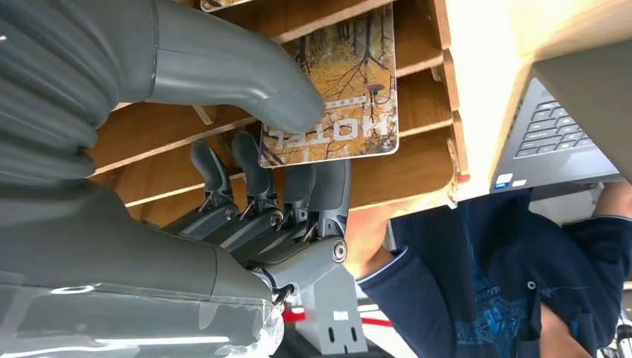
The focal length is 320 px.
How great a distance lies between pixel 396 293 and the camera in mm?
543

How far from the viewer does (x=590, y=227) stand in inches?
28.98

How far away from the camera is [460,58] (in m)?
0.247

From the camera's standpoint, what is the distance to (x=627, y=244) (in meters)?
0.694

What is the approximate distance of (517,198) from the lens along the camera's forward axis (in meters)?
0.714

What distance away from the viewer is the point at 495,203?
689 mm
